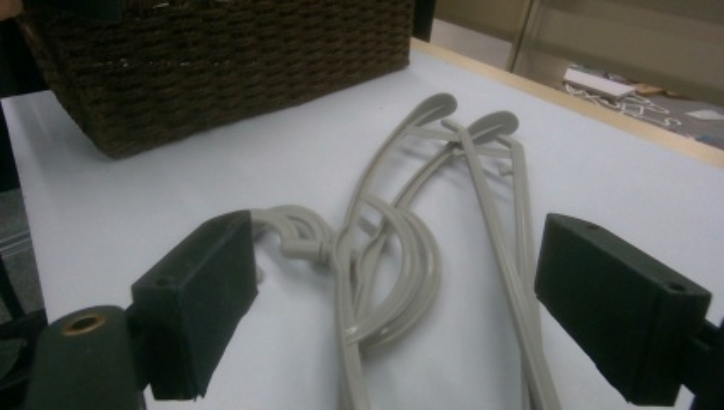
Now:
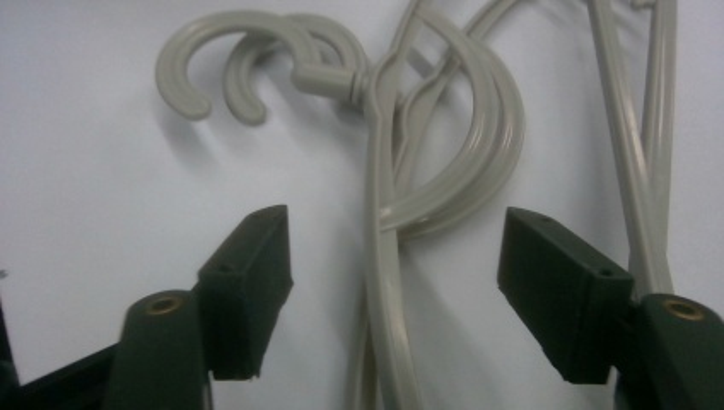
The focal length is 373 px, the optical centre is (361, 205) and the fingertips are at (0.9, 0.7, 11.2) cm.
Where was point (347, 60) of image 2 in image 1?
[316, 233]
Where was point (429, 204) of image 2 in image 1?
[381, 318]
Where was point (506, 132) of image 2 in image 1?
[429, 264]
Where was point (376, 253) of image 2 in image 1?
[344, 360]
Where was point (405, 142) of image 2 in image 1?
[360, 283]
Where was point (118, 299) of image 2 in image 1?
out of view
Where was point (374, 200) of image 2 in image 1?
[340, 325]
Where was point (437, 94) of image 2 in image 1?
[380, 247]
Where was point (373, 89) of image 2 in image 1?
[334, 251]
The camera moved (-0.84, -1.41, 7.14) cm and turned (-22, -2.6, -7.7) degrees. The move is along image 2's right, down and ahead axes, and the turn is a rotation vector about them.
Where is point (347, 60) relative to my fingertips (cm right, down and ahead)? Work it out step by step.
Same point in image 1: (316, 233)
Lens distortion: small, but the point shifts too little to triangulate reliably
Depth ≈ 16.9 cm
Right of the camera = (x - centre x) * depth / focal length = (347 - 361) * 16.9 / 373 = -0.6 cm
Down from the camera = (y - centre y) * depth / focal length = (60 - 205) * 16.9 / 373 = -6.6 cm
From the fingertips = (right, down, depth) - fingertips = (-0.6, -6.6, 16.9) - (0.9, 0.7, 11.2) = (-1.5, -7.3, 5.7) cm
Would closing now pinch that exact spot? no
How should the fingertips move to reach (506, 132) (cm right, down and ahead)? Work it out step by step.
Same point in image 1: (429, 264)
Lens distortion: small
Corrected for the turn = (429, 264) rotated by (22, 2.6, 7.7) degrees = (449, 129)
Parallax in x = 449 - 506 = -57 px
Pixels from centre = 449 - 361 = 88 px
Depth = (focal length * move right - pixels from centre * move ahead) / parallax = (373 * (-0.84) - 88 * 7.14) / (-57) = (-313.32 - 628.32) / (-57) = -941.64 / (-57) = 16.5 cm
Right of the camera = (x - centre x) * depth / focal length = (506 - 361) * 16.5 / 373 = 6.4 cm
Down from the camera = (y - centre y) * depth / focal length = (132 - 205) * 16.5 / 373 = -3.2 cm
From the fingertips = (right, down, depth) - fingertips = (6.4, -3.2, 16.5) - (0.9, 0.7, 11.2) = (5.5, -3.9, 5.3) cm
Would closing now pinch that exact spot? no
